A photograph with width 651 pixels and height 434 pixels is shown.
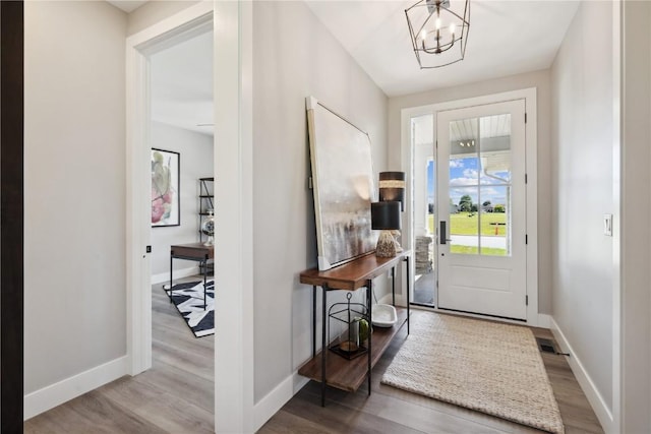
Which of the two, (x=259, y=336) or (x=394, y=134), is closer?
(x=259, y=336)

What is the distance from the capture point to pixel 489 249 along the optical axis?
10.9 ft

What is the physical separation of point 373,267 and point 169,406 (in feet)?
5.09

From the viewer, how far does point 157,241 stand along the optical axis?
504 centimetres

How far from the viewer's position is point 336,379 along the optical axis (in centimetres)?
181

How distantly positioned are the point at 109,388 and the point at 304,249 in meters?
1.60

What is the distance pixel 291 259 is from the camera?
1943mm

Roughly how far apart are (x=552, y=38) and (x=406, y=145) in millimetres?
1639

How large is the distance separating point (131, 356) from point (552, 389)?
292 centimetres

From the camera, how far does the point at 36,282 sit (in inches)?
69.4

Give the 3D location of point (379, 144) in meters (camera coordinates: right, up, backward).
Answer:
(0.65, 0.87, -3.60)

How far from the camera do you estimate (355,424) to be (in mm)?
1677

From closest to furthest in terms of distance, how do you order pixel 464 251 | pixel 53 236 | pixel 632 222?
pixel 632 222 → pixel 53 236 → pixel 464 251

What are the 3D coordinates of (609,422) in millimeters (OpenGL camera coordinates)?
(1481, -1070, -1565)

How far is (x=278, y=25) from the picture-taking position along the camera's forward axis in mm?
1839

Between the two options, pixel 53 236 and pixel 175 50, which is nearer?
pixel 53 236

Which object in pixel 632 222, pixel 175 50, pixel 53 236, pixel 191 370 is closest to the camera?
pixel 632 222

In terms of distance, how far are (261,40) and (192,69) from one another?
1960 mm

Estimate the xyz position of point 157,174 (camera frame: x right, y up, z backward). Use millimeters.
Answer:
(-2793, 709, -4984)

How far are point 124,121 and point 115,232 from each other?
81 centimetres

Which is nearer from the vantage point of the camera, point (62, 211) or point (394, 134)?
point (62, 211)

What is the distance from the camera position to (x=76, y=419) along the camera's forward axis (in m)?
1.72

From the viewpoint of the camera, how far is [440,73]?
3.20m
